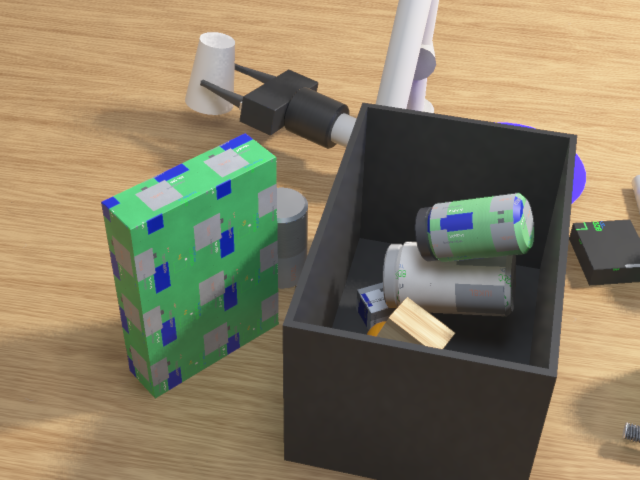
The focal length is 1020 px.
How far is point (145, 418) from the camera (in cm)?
115.8
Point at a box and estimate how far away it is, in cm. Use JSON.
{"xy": [607, 251], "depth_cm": 133.1}
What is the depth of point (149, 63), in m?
1.693
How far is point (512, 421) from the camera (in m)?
0.985
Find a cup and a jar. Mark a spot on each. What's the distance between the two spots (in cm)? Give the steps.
Cup: at (212, 71), depth ≈ 147.8 cm
Jar: at (449, 282), depth ≈ 116.4 cm
Offset in the image plane ≈ 42.4 cm
Depth offset = 147.8 - 116.4 = 31.4 cm
Straight-line distance = √(offset in the image plane² + depth offset²) = √(42.4² + 31.4²) = 52.8 cm
